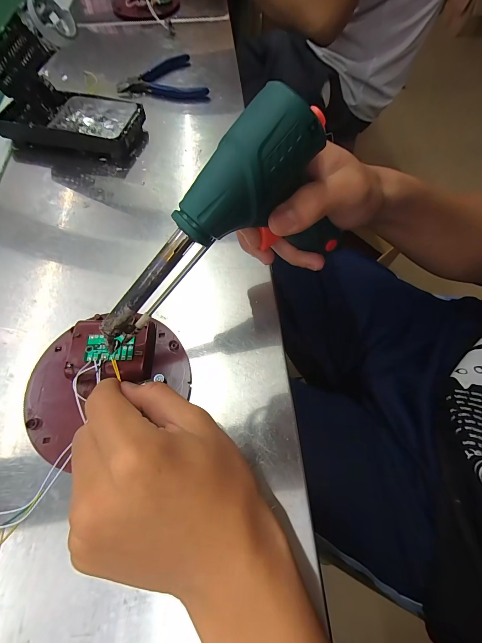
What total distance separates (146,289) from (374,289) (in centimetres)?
35.5

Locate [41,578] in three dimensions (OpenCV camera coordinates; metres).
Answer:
(-0.121, 0.156, 0.169)

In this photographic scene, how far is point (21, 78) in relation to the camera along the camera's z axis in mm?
308

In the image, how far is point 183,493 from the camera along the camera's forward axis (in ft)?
0.41

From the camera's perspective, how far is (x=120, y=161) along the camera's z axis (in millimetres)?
343

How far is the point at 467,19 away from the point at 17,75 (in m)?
2.76

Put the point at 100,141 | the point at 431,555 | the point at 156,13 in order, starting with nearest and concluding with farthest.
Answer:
the point at 431,555 < the point at 100,141 < the point at 156,13

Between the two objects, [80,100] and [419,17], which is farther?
[419,17]

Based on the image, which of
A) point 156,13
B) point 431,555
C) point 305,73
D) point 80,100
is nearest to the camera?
point 431,555

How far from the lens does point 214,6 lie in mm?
623

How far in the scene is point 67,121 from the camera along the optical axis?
13.80 inches

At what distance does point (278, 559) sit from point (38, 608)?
0.484 feet

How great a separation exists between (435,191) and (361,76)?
2.057 feet

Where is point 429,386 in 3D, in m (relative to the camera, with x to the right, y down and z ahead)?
(0.213, 0.074, 0.315)

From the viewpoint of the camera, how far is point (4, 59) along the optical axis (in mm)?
293

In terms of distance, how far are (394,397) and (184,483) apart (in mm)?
288

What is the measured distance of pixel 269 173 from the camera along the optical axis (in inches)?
5.62

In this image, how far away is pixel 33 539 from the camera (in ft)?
0.58

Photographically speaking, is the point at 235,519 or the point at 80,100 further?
the point at 80,100

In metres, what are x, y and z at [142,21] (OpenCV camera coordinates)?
(-0.181, -0.552, 0.515)

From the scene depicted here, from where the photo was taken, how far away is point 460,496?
245 mm

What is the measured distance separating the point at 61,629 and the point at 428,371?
0.38 metres

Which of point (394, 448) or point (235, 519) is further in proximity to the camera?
point (394, 448)
